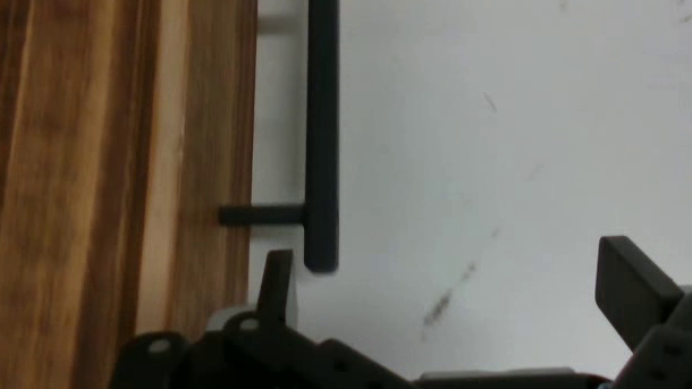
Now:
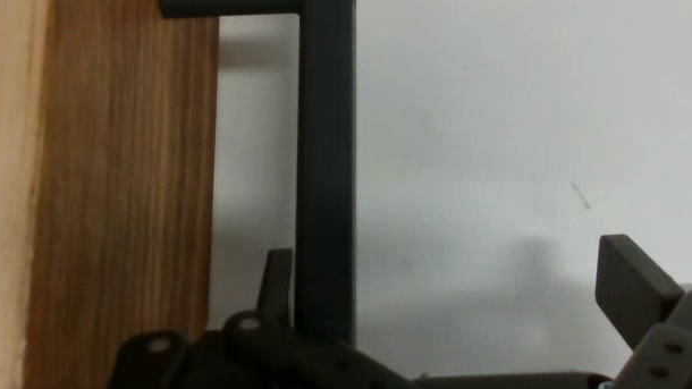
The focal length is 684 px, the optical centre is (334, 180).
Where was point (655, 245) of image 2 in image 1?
[531, 135]
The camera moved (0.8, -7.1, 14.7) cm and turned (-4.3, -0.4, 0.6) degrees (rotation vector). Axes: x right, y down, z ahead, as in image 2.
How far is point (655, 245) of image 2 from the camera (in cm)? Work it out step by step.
Same point in image 1: (531, 135)
Lens distortion: small
Without the rotation = (531, 135) rotated by (4.3, 0.4, -0.6) degrees = (537, 81)
Disparity in y = 81 − 245 = -164 px
Pixels from centre = 81 − 180 = -99 px
Depth = (focal length × move down − pixels from centre × move ahead) / disparity = (684 × (-7.1) − (-99) × 14.7) / (-164) = (-4856.4 − (-1455.3)) / (-164) = -3401.1 / (-164) = 20.7 cm
